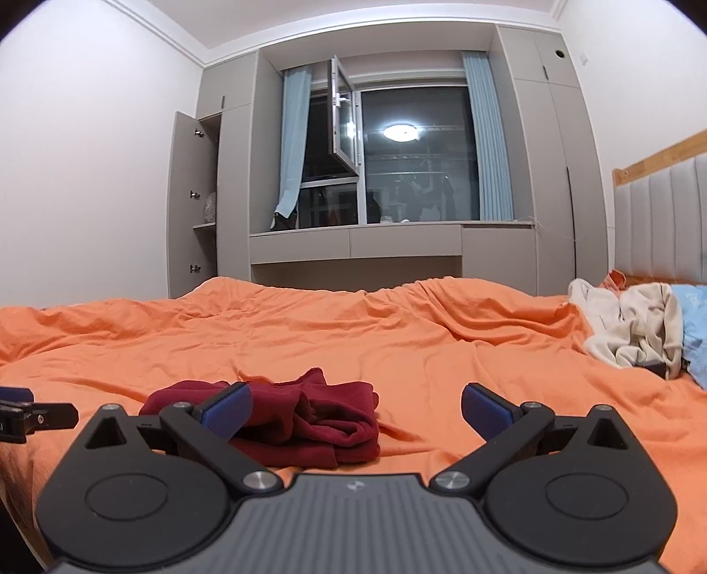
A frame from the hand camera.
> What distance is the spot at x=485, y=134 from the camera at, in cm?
215.5
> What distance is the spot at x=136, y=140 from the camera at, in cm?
160.6
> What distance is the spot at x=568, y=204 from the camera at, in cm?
168.0
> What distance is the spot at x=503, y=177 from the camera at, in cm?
216.2
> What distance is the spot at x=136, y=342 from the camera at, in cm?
80.2
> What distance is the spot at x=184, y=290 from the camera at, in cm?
220.0
